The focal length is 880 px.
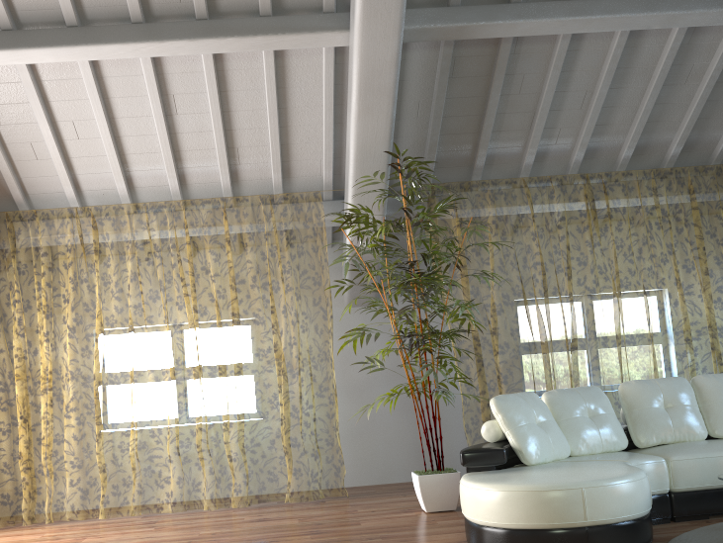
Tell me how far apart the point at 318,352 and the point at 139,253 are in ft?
12.3

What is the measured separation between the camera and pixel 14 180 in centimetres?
700

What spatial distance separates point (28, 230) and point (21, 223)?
198 mm

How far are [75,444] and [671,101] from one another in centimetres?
1154

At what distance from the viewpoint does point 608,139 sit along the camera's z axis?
296 inches

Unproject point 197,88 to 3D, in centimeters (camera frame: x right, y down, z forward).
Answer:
(-121, -135, 651)

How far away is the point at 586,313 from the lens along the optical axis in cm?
1270

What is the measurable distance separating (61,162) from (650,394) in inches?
184

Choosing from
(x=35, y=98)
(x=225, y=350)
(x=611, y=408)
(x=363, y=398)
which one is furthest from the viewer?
(x=225, y=350)

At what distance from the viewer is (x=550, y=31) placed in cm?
610

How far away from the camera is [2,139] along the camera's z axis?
671 cm

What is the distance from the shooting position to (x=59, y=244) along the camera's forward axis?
15.4 m

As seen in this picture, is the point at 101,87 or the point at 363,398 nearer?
the point at 101,87

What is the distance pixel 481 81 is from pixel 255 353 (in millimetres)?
8473

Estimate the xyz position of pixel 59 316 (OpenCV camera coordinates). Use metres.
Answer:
(-5.42, 0.80, 15.58)

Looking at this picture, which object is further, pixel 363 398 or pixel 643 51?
pixel 363 398

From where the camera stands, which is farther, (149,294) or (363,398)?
(149,294)

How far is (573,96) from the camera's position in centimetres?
703

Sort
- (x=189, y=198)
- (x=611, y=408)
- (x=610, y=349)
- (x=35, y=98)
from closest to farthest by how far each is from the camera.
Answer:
(x=611, y=408) → (x=35, y=98) → (x=189, y=198) → (x=610, y=349)

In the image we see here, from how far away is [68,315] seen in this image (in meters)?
14.3

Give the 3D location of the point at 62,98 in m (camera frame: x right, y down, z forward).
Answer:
(-2.19, -1.27, 6.43)

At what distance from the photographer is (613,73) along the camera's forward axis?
6790 mm

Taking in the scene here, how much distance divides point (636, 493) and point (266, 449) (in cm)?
1032
